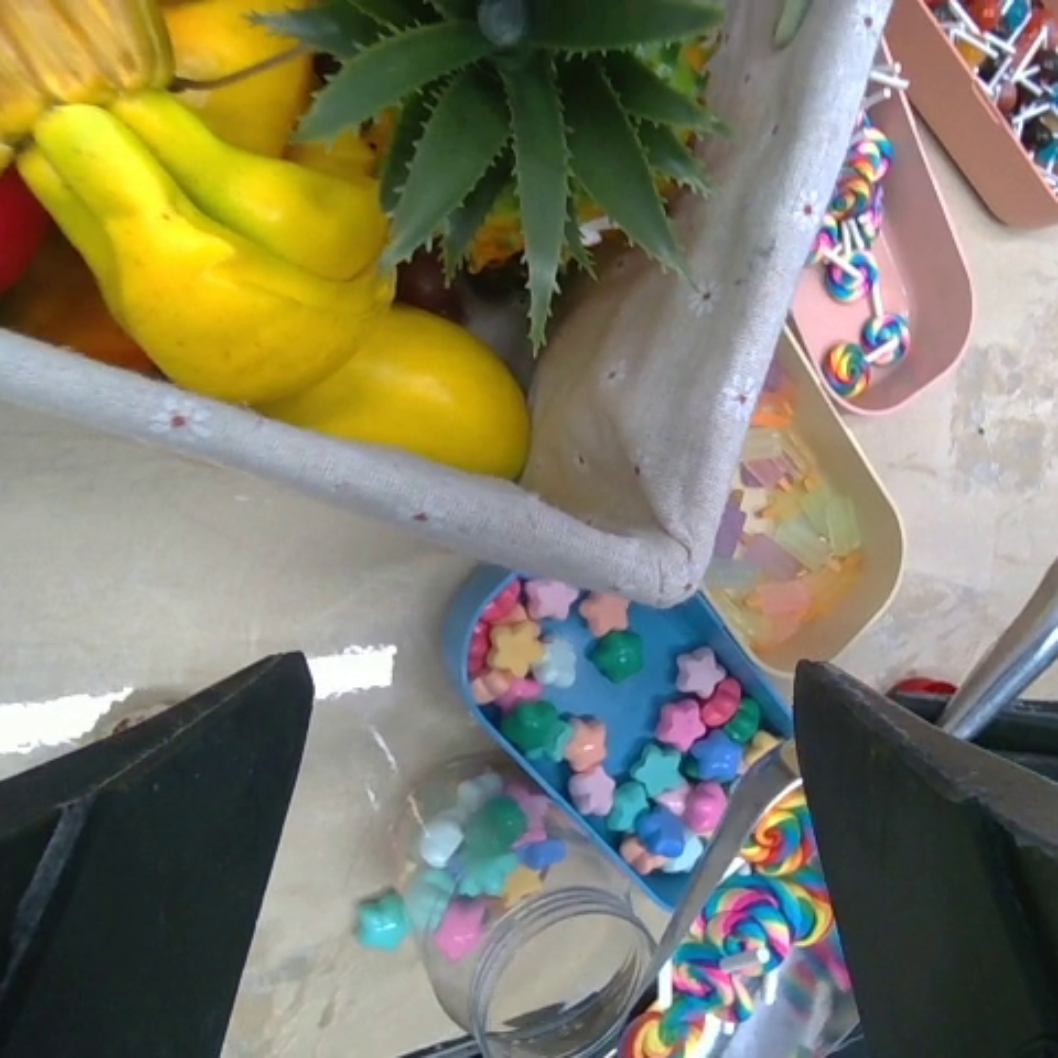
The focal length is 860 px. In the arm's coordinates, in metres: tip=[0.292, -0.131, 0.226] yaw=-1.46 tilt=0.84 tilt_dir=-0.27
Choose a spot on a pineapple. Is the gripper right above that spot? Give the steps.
Pineapple: pixel (549, 115)
Spot straight below the gripper: (365, 557)
Gap right in the image ~ 0.007 m
Gap up in the image ~ 0.102 m
Image right, in the arm's axes = (cos(yaw), sin(yaw)) = (cos(-1.46), sin(-1.46)) = (0.111, -0.994)
Image up, in the arm's axes = (-sin(yaw), cos(yaw)) = (0.994, 0.111)
Move = gap right * image right + gap up * image up = 0.007 * (0.111, -0.994) + 0.102 * (0.994, 0.111) = (0.102, 0.004) m
New position = tip + move = (0.292, -0.131) + (0.102, 0.004) = (0.394, -0.127) m
Distance to move = sqrt(0.102**2 + 0.004**2) = 0.102 m
Lined up (within 0.02 m)? 0.102 >= 0.02, so no
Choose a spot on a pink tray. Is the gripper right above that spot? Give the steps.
Pink tray: pixel (926, 285)
Spot straight below the gripper: (365, 557)
Gap right in the image ~ 0.267 m
Gap up in the image ~ 0.125 m
Image right, in the arm's axes = (cos(yaw), sin(yaw)) = (cos(-1.46), sin(-1.46)) = (0.111, -0.994)
Image up, in the arm's axes = (-sin(yaw), cos(yaw)) = (0.994, 0.111)
Move = gap right * image right + gap up * image up = 0.267 * (0.111, -0.994) + 0.125 * (0.994, 0.111) = (0.154, -0.252) m
New position = tip + move = (0.292, -0.131) + (0.154, -0.252) = (0.446, -0.383) m
Distance to move = sqrt(0.154**2 + (-0.252)**2) = 0.295 m
Lined up (within 0.02 m)? 0.295 >= 0.02, so no
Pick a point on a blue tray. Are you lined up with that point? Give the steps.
Blue tray: pixel (629, 706)
Spot straight below the gripper: (365, 557)
Gap right in the image ~ 0.117 m
Gap up in the image ~ -0.073 m
Image right, in the arm's axes = (cos(yaw), sin(yaw)) = (cos(-1.46), sin(-1.46)) = (0.111, -0.994)
Image up, in the arm's axes = (-sin(yaw), cos(yaw)) = (0.994, 0.111)
Move = gap right * image right + gap up * image up = 0.117 * (0.111, -0.994) + (-0.073) * (0.994, 0.111) = (-0.060, -0.124) m
New position = tip + move = (0.292, -0.131) + (-0.060, -0.124) = (0.232, -0.255) m
Distance to move = sqrt((-0.060)**2 + (-0.124)**2) = 0.138 m
Lined up (within 0.02 m)? 0.138 >= 0.02, so no
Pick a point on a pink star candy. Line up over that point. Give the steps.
Pink star candy: pixel (702, 673)
Spot straight below the gripper: (365, 557)
Gap right in the image ~ 0.148 m
Gap up in the image ~ -0.058 m
Image right, in the arm's axes = (cos(yaw), sin(yaw)) = (cos(-1.46), sin(-1.46)) = (0.111, -0.994)
Image up, in the arm's axes = (-sin(yaw), cos(yaw)) = (0.994, 0.111)
Move = gap right * image right + gap up * image up = 0.148 * (0.111, -0.994) + (-0.058) * (0.994, 0.111) = (-0.041, -0.154) m
New position = tip + move = (0.292, -0.131) + (-0.041, -0.154) = (0.251, -0.285) m
Distance to move = sqrt((-0.041)**2 + (-0.154)**2) = 0.159 m
Lined up to begin with (within 0.02 m)? 0.159 >= 0.02, so no
